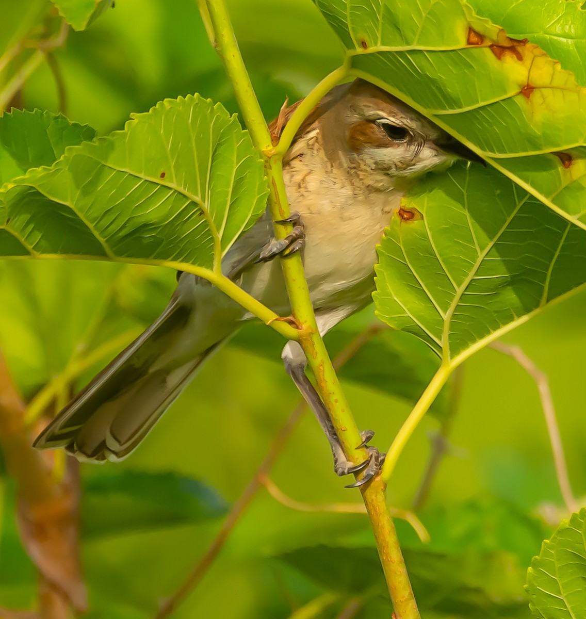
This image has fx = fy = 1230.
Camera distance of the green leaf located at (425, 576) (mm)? ~375 mm.
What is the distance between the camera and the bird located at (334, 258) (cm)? ~41.9 cm.
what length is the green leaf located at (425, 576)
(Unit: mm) ~76 mm.
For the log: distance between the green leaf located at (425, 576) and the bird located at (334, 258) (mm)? ~112 mm.
